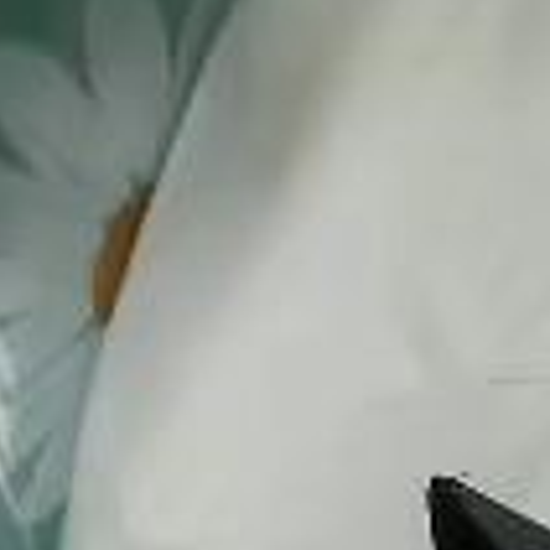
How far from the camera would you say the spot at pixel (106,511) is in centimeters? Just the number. 24.8
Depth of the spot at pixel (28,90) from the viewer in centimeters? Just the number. 18.9
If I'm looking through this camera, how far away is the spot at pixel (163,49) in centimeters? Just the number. 20.1
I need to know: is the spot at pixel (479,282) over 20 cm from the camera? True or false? true
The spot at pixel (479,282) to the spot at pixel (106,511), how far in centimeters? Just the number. 10.0
